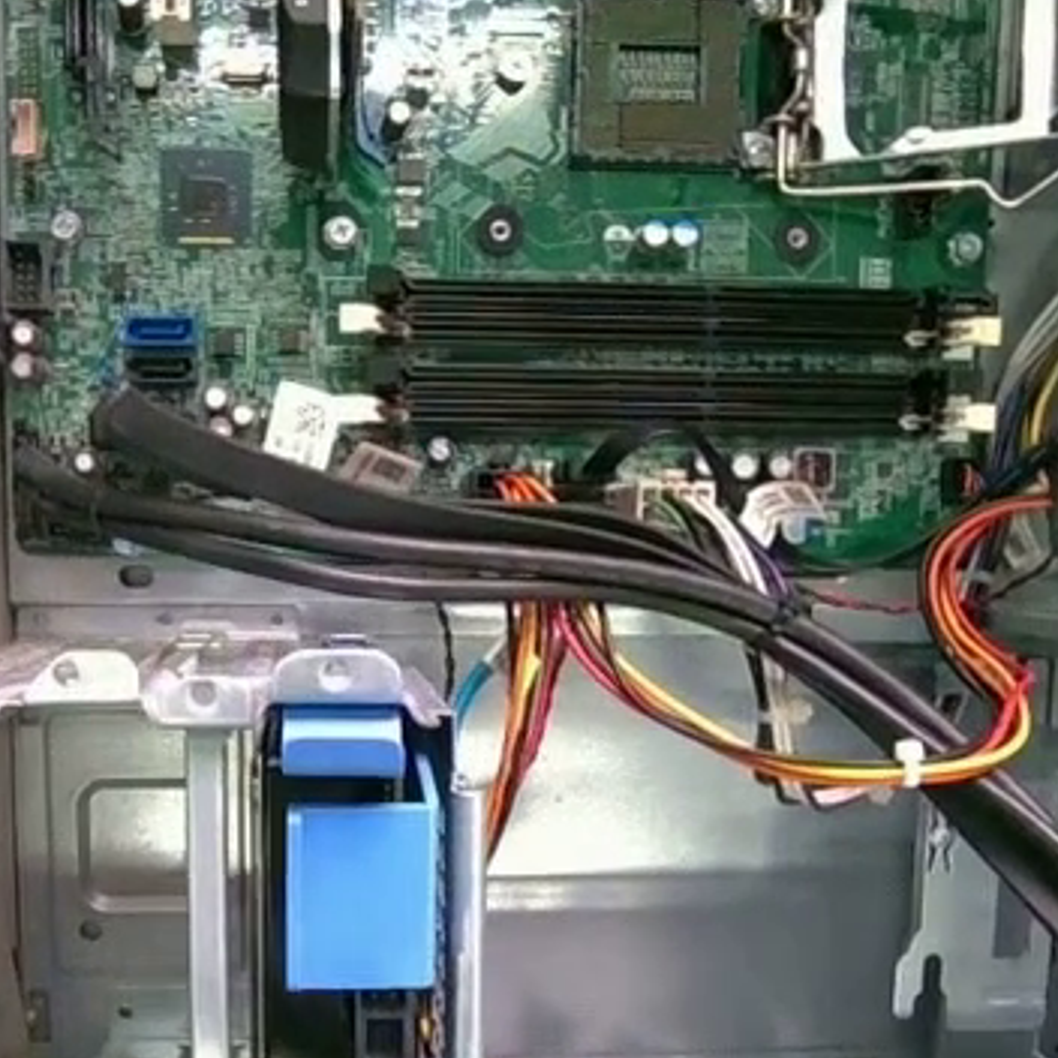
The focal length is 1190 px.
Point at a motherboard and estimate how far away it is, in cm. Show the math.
Position in the image: (455, 199)
Endpoints: (4, 258), (984, 258)
Size in the image = 984 - 4 = 980 px
True size: about 24.1 cm
Distance = focal length * true size / size in the image = 1190 * 24.1 / 980 = 29.3 cm
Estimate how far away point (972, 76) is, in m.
0.291
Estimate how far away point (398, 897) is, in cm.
16.6
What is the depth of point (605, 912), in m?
0.332
